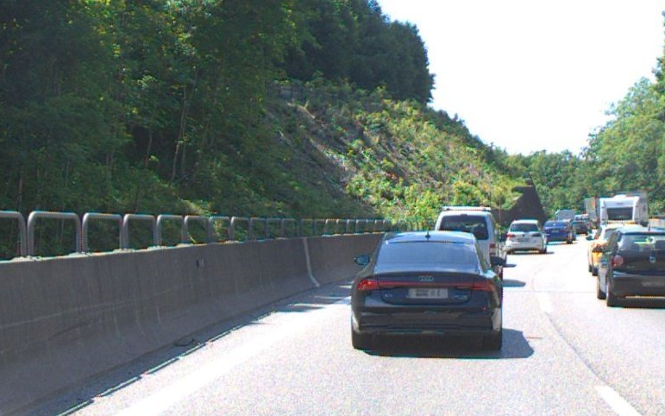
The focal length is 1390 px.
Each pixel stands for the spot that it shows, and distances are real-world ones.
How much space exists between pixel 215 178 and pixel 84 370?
63476mm

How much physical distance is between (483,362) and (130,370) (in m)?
4.05

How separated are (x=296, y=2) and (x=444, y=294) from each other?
6222cm

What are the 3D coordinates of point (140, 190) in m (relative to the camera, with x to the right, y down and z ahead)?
(-9.62, -0.84, 70.16)

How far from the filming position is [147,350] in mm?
15583

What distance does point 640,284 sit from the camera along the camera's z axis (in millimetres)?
25511

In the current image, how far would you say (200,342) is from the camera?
1751cm

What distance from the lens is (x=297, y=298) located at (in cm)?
2785

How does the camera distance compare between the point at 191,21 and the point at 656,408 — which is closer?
the point at 656,408

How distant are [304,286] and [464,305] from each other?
14318 mm

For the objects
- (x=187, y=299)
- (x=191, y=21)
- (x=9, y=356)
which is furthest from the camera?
(x=191, y=21)

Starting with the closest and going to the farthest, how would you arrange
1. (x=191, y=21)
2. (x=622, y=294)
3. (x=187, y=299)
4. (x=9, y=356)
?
(x=9, y=356)
(x=187, y=299)
(x=622, y=294)
(x=191, y=21)

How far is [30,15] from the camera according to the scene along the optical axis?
47.4 metres

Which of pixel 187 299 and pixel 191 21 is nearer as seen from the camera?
pixel 187 299

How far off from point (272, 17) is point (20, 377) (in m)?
68.2

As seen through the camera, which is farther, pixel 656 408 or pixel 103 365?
pixel 103 365

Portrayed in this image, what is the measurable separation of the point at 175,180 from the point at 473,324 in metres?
63.4

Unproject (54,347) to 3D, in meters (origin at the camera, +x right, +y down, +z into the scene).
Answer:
(-2.48, 1.19, 12.54)

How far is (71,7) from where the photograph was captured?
1890 inches

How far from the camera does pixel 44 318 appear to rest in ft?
40.5

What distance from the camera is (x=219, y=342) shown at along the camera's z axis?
17.7 meters

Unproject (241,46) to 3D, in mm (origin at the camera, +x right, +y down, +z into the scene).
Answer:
(-4976, -8490, 77197)

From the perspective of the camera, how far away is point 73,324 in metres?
13.2
